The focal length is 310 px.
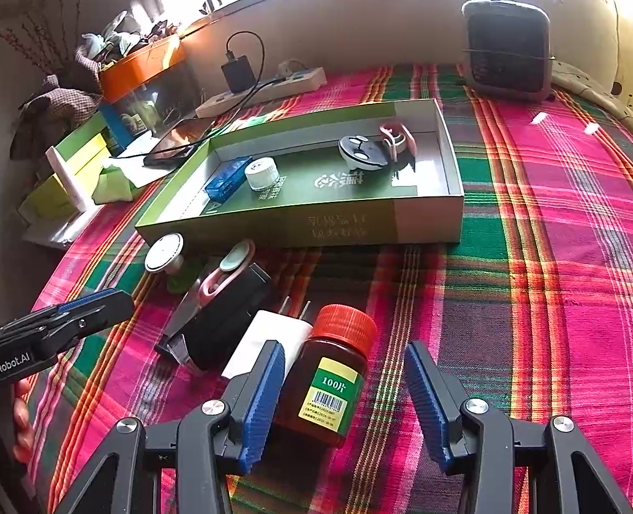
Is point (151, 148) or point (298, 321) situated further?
point (151, 148)

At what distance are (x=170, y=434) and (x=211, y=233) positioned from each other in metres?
0.154

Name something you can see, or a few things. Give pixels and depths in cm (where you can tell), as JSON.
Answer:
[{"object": "bottle", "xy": [328, 375], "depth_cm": 10.5}, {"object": "charger", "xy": [261, 337]}]

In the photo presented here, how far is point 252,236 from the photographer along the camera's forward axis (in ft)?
0.651

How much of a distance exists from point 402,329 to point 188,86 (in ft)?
2.567

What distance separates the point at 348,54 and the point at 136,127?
1.656ft

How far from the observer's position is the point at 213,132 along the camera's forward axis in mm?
443

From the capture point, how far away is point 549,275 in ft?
0.431

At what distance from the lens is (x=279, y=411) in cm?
10.0

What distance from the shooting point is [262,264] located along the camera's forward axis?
199 mm

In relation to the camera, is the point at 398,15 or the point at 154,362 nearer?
the point at 154,362

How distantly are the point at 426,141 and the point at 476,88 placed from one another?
16.8cm

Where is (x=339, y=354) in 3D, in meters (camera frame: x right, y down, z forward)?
(0.008, 0.037, 0.112)

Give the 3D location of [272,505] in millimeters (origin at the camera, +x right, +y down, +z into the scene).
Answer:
(-22, 107, 99)

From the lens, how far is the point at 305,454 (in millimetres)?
113

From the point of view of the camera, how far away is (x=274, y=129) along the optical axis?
0.956ft

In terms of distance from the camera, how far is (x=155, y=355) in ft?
0.571

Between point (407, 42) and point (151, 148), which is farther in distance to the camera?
point (407, 42)
